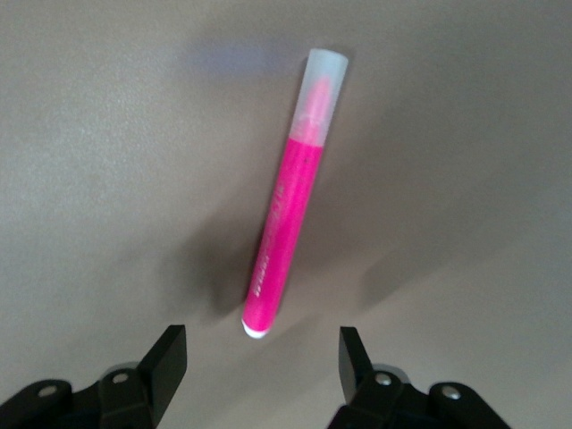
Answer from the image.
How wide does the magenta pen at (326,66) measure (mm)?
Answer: 16 millimeters or so.
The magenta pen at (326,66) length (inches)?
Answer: That's around 5.4 inches.
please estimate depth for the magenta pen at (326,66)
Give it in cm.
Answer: That's 13.7 centimeters.
